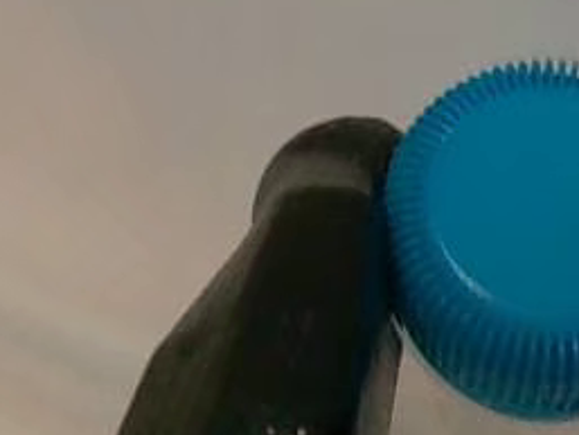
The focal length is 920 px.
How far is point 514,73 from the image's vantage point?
0.259 feet

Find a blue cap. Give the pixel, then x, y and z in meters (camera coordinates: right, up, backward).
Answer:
(557, 231), at (0.022, -0.001, -0.073)

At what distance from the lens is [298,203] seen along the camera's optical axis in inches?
3.04

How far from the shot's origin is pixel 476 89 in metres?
0.08

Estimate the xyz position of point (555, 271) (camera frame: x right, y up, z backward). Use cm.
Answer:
(2.1, -0.5, -7.2)

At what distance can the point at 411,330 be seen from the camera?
7.7 centimetres

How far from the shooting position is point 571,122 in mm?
76

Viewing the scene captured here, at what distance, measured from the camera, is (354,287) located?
2.75 inches

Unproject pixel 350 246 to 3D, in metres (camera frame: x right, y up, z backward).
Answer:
(0.005, -0.002, -0.073)

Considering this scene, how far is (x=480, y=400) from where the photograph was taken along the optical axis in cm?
7.7

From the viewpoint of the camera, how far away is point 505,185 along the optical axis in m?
0.07
